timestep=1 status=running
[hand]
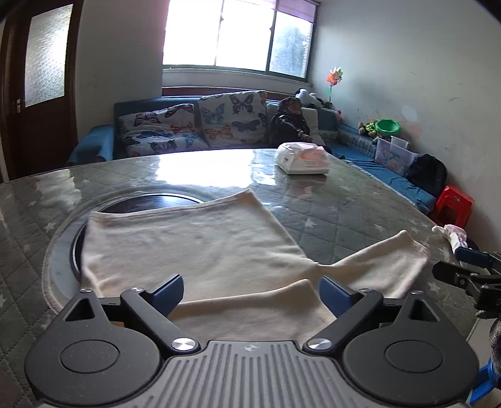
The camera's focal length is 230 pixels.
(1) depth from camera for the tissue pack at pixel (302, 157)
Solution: 1.8 ft
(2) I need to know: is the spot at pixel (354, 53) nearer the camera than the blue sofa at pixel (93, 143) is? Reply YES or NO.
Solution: NO
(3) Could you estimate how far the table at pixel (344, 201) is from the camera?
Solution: 1.5 ft
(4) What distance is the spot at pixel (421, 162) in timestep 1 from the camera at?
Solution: 5.1 ft
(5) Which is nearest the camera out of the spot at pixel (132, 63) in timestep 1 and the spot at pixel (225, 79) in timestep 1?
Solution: the spot at pixel (132, 63) in timestep 1
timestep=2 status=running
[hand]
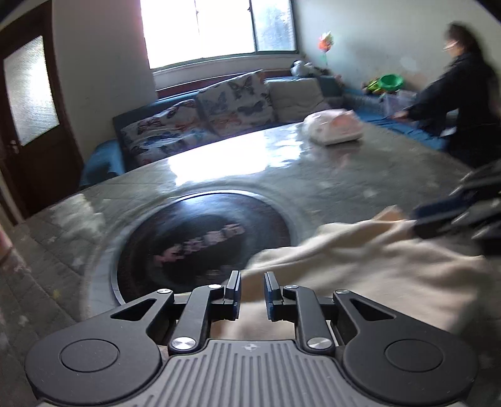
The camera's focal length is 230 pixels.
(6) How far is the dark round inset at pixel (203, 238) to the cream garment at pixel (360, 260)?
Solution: 0.6 ft
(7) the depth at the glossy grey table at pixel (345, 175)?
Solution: 1.2 ft
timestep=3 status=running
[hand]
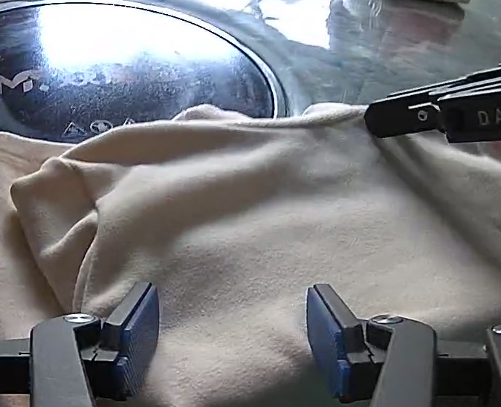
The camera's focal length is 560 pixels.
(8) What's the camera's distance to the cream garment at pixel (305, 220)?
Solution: 0.7 ft
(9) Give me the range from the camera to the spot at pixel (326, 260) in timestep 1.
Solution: 1.0 ft
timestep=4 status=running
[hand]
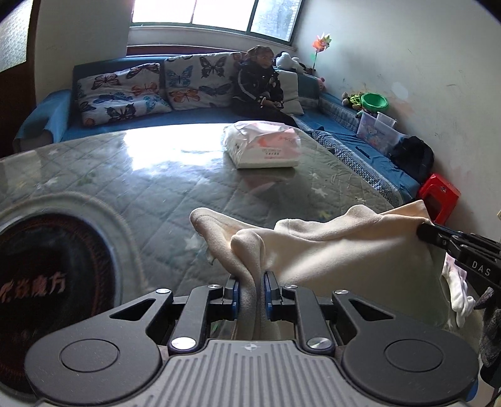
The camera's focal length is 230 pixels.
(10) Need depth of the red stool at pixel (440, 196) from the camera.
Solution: 4.2 ft
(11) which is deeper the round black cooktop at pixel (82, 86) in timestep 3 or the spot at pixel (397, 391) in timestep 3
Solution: the round black cooktop at pixel (82, 86) in timestep 3
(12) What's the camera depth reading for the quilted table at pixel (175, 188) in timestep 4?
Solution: 1.0 ft
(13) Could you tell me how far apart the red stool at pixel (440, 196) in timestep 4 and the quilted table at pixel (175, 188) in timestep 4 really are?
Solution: 5.8 ft
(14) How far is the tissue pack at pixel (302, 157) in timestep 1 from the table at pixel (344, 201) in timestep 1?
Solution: 0.5 ft
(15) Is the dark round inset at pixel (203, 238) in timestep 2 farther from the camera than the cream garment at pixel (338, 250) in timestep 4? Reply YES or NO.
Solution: YES
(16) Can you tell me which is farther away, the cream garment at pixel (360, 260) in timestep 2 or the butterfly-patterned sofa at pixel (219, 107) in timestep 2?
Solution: the butterfly-patterned sofa
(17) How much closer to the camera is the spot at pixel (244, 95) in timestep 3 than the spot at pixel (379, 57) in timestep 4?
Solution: 4.0 ft
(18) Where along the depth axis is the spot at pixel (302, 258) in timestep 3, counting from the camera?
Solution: 0.7 ft
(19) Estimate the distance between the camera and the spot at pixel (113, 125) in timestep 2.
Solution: 5.0 ft
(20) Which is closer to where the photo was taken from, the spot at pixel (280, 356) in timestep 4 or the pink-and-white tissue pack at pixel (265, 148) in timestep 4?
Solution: the spot at pixel (280, 356) in timestep 4
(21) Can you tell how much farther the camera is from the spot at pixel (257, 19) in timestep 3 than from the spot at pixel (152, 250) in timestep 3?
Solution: 0.8 ft
